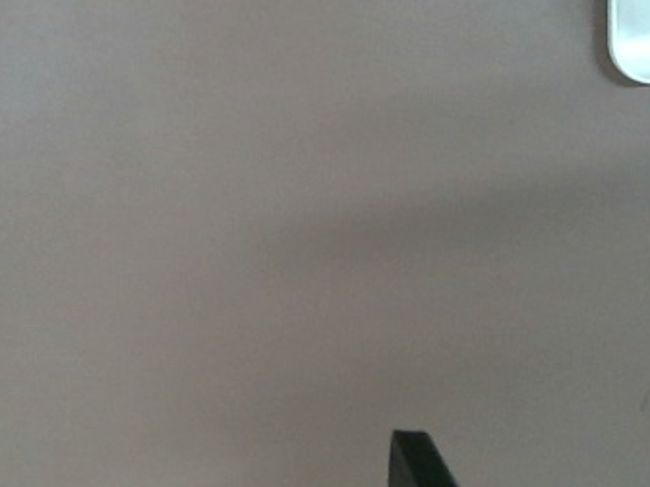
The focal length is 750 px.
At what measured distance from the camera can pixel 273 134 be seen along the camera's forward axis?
0.568 metres

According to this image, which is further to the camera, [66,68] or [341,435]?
[341,435]

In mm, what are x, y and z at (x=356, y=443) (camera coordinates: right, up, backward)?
(23, -161, -631)

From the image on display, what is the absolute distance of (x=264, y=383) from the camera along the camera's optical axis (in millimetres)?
609

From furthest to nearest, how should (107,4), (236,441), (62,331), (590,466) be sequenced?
(590,466) > (236,441) > (62,331) > (107,4)

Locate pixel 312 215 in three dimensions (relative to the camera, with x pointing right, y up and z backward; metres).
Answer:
(-0.011, 0.022, -0.586)

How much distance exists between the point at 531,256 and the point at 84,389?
0.369 m

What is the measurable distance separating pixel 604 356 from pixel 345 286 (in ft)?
0.719

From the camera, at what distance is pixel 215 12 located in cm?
54.2

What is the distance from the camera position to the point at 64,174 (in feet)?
1.804

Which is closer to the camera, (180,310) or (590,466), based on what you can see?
(180,310)

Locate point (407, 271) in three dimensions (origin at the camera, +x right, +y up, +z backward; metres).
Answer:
(0.062, -0.021, -0.607)

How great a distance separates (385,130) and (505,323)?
7.24 inches

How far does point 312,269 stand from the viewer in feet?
1.952

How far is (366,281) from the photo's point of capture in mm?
604

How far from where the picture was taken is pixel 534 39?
58.4 cm

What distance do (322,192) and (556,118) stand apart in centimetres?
18.8

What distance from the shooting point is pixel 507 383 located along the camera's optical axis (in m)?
0.640

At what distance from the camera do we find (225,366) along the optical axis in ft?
1.971

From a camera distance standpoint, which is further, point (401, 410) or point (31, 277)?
point (401, 410)

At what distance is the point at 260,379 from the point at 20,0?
1.137ft

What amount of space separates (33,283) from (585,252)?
0.434 metres

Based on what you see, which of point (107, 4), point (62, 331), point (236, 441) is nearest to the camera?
point (107, 4)
